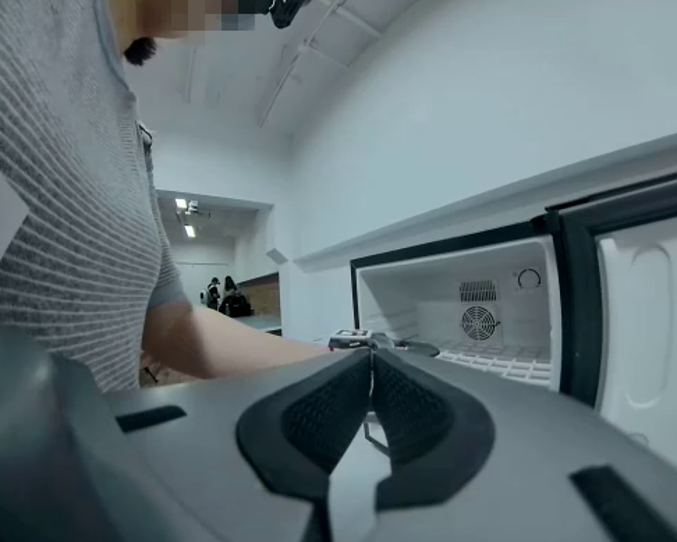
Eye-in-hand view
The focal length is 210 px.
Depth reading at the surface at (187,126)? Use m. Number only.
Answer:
1.80
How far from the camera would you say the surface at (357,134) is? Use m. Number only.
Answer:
1.34
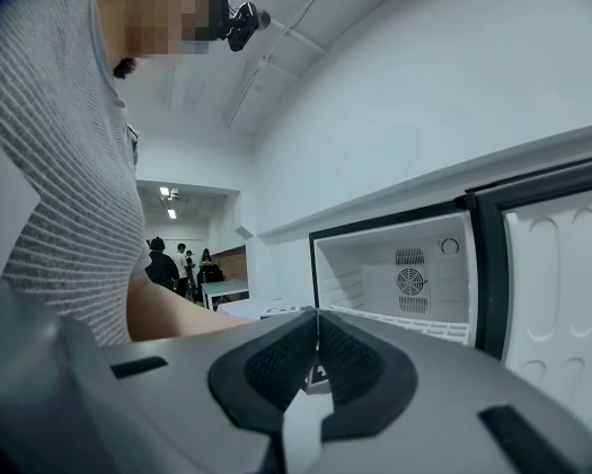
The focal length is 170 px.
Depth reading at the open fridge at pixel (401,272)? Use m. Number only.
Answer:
0.45
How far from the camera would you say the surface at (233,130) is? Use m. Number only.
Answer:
2.36
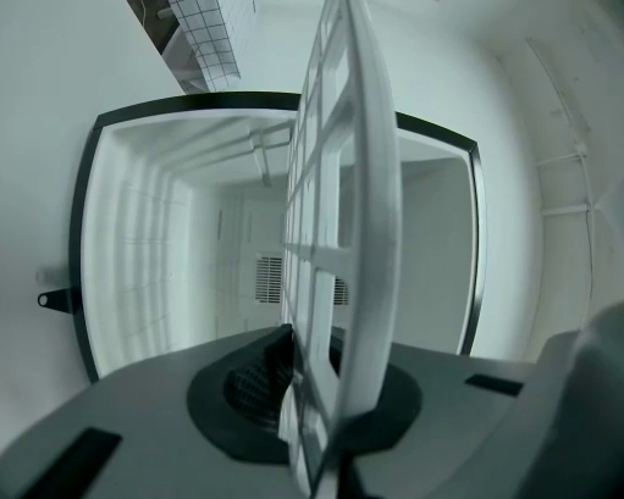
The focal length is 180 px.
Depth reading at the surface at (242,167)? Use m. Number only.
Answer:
0.23
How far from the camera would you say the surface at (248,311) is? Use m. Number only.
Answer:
0.34
